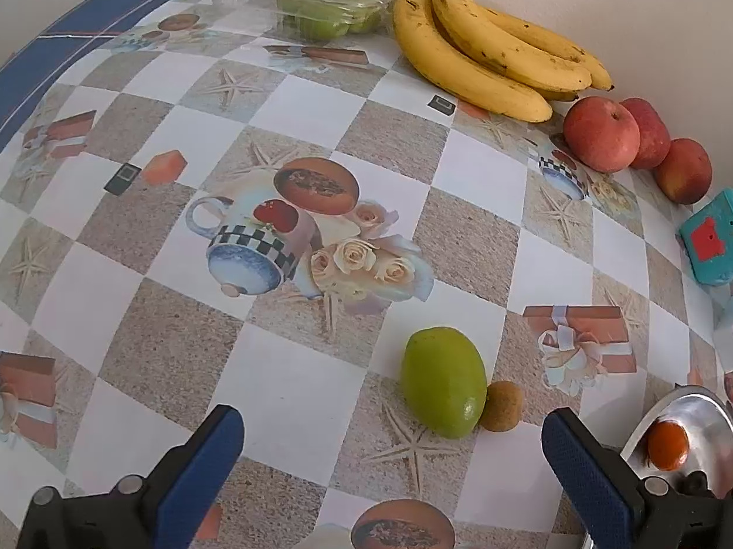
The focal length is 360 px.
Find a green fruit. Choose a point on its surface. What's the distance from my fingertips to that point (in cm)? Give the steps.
Where the fingertips would meet: pixel (388, 396), depth ≈ 13.1 cm
Green fruit: pixel (443, 380), depth ≈ 15.0 cm
Ahead = object depth − fingertip depth = 15.0 − 13.1 = 1.9 cm
Right of the fingertips ≈ 2.3 cm
Down from the fingertips ≈ -0.2 cm
Distance = √(ahead² + right² + down²) = √(1.9² + 2.3² + (-0.2)²) = 3.0 cm
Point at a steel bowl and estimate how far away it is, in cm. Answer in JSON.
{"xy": [691, 406], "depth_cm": 19.1}
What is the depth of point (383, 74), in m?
0.258
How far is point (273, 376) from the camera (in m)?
0.165
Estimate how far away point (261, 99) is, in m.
0.220
